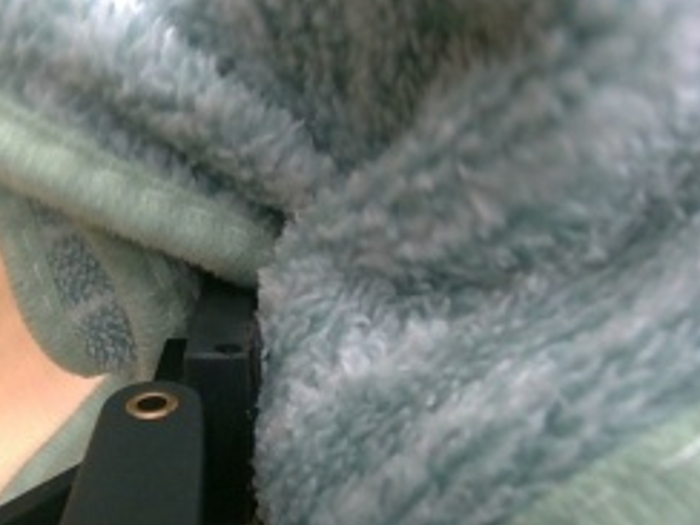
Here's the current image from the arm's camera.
the spot at (x=494, y=282) depth from viewpoint - 0.07 m
the spot at (x=32, y=279) z distance from camera - 0.09 m
the spot at (x=492, y=331) range from camera - 0.07 m
viewer distance to the spot at (x=190, y=55) - 0.07 m
